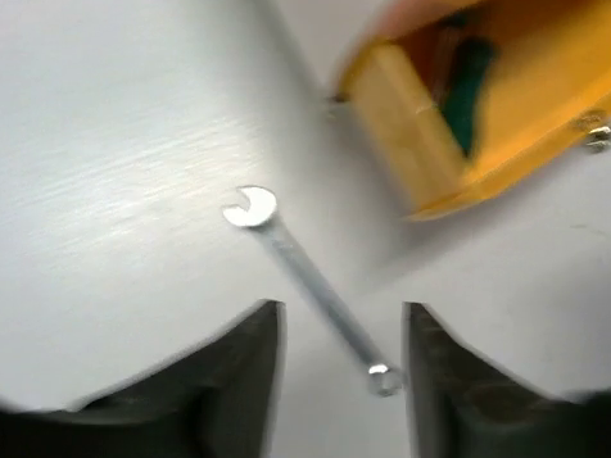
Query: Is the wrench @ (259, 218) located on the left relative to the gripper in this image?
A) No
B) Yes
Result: B)
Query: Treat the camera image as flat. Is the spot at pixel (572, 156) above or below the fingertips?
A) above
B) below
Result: A)
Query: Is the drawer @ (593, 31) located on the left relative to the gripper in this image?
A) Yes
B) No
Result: B)
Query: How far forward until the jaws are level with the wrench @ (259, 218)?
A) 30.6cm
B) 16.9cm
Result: B)
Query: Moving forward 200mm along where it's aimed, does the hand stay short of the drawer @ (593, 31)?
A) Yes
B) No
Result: A)
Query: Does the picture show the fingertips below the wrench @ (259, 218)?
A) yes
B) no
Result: A)
